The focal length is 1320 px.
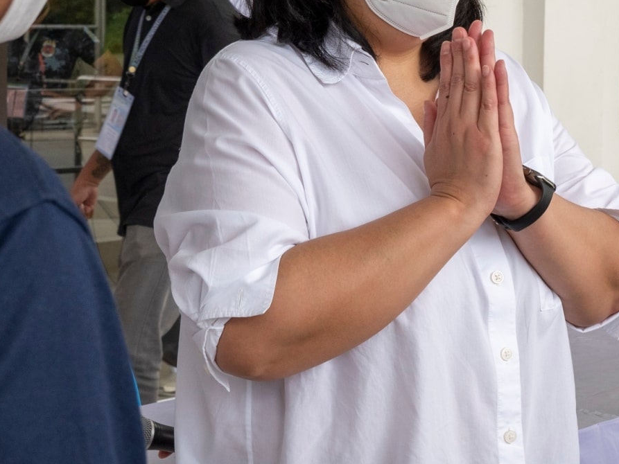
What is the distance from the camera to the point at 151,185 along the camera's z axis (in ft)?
13.7

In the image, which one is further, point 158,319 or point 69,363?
point 158,319

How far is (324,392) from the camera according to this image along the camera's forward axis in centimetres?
137

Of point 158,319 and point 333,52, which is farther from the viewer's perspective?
point 158,319

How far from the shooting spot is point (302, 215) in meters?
1.39

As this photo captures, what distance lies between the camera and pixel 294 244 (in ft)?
4.40

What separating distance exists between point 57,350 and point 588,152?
17.9 ft

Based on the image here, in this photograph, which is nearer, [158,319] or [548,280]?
[548,280]

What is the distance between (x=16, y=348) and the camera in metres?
0.64

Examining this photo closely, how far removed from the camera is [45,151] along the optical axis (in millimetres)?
5815

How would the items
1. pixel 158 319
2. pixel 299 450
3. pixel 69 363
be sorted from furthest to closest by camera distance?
1. pixel 158 319
2. pixel 299 450
3. pixel 69 363

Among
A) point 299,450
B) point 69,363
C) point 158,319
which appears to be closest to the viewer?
point 69,363

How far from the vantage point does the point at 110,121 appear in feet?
13.8

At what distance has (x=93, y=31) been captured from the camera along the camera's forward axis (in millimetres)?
6154

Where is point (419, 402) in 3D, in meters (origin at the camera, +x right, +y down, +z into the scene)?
(0.11, 0.17, 1.35)

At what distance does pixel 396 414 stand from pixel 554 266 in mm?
256

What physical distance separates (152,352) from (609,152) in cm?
293

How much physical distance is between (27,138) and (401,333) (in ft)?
14.4

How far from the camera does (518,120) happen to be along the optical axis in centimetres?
159

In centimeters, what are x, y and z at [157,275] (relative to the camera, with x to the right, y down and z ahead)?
(-48, 14, 423)

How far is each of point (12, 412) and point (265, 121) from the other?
80 centimetres

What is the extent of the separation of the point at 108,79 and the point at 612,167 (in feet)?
8.03

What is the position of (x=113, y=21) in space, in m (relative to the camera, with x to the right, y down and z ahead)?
(-0.94, -1.01, 6.30)
